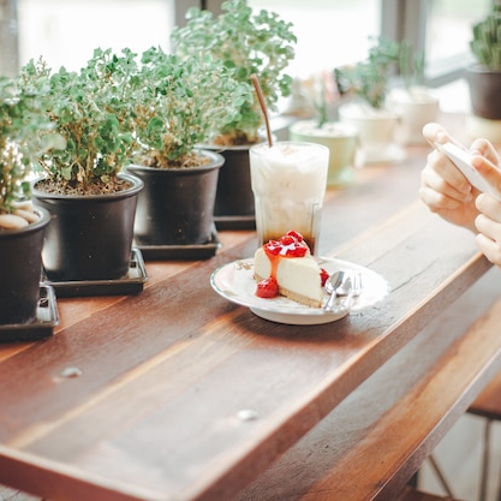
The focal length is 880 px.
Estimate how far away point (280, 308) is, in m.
1.23
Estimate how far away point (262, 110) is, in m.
1.46
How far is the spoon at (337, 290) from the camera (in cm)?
124.8
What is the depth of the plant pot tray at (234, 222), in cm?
162.3
